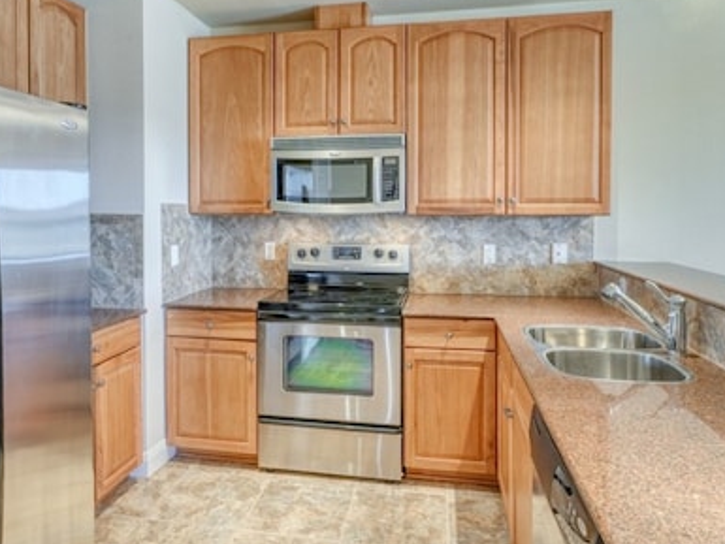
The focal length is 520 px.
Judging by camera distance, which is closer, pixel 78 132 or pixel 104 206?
pixel 78 132

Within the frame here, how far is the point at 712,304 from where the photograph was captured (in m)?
1.80

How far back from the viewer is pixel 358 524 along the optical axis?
2458mm

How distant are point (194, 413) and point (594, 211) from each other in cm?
239

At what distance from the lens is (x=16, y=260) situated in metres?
1.46

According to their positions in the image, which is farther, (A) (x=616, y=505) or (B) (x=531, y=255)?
(B) (x=531, y=255)

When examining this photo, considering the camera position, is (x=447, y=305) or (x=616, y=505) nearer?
(x=616, y=505)

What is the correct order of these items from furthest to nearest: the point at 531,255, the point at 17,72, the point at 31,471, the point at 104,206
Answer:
1. the point at 531,255
2. the point at 104,206
3. the point at 17,72
4. the point at 31,471

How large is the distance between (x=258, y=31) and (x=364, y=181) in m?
1.34

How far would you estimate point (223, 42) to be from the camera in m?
2.90

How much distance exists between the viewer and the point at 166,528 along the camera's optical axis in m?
2.38

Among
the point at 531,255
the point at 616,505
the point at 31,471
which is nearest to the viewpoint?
the point at 616,505

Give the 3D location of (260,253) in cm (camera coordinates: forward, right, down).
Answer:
(333, -66, -13)

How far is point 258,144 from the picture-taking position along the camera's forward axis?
2943 millimetres

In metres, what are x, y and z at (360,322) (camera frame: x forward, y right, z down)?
(2.70, -0.02, 0.25)

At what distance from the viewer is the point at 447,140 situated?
2.82 meters

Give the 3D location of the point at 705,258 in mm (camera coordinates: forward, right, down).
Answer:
(3034, 1917, -90)

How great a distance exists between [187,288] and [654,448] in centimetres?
252

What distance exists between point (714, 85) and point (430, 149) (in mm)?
1616

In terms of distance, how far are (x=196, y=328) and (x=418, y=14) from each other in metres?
2.24

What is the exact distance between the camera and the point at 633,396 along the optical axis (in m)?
1.52

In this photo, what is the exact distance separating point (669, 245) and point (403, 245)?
1488 millimetres

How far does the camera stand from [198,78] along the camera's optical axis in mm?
2945
